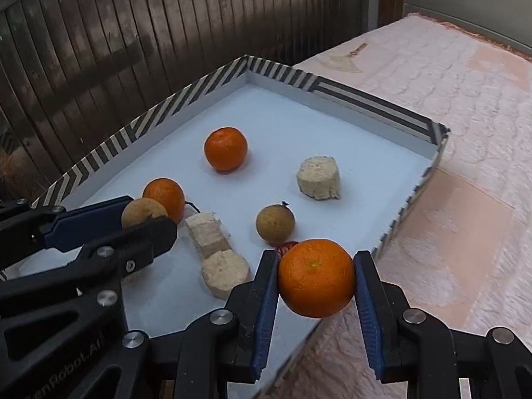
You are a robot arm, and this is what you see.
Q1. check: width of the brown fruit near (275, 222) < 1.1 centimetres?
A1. No.

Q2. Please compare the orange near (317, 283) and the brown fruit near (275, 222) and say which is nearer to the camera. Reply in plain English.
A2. The orange sits closer.

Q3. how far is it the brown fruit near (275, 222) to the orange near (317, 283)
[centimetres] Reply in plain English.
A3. Roughly 7.4 centimetres.

